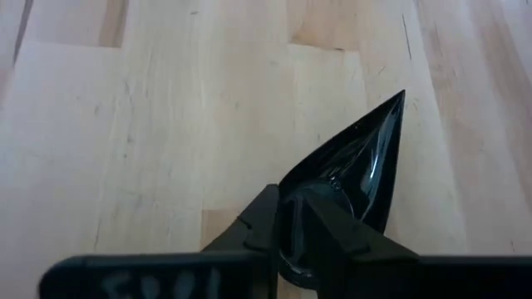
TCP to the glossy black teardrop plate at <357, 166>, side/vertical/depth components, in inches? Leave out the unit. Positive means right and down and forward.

1, 0, 0

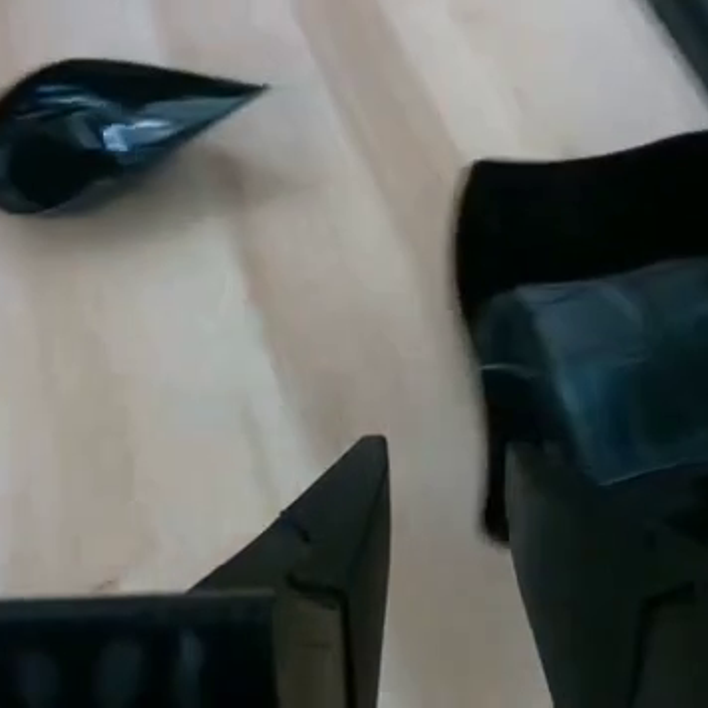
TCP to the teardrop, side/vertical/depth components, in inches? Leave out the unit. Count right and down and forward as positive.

-4, -2, 4

